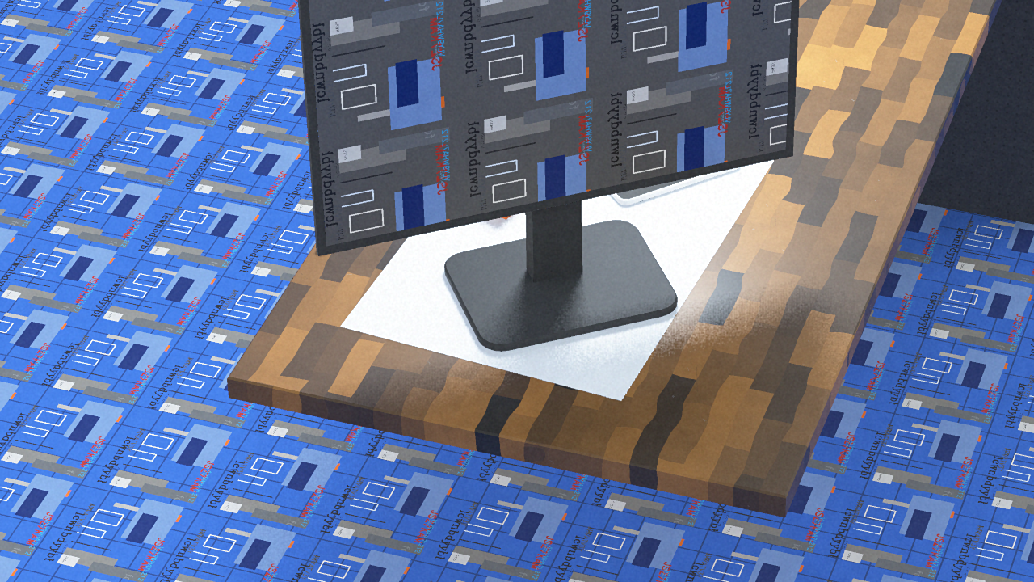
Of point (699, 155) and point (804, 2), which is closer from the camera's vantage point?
point (699, 155)

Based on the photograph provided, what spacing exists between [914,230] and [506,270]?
146.8cm

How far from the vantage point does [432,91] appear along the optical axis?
321.0 cm

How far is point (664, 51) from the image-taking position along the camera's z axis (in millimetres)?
3272

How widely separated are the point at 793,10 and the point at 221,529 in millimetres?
1342

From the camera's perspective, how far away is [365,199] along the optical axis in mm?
3264

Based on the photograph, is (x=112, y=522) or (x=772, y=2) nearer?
(x=772, y=2)

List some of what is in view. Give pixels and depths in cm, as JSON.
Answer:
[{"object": "monitor", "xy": [536, 137], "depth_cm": 328.6}]

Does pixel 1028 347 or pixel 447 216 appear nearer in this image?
pixel 447 216

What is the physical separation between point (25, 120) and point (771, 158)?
1945 mm

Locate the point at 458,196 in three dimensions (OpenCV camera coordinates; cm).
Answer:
(-6.0, -9.7, 330.0)

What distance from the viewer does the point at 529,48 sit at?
3217mm

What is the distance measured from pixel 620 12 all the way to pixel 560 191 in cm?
21.8

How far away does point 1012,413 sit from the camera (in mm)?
4435

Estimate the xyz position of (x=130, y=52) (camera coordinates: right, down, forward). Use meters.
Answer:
(-0.626, -0.386, 5.186)

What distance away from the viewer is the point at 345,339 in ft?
11.024

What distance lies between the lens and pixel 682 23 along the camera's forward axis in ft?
10.691

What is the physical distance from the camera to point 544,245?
338.8cm
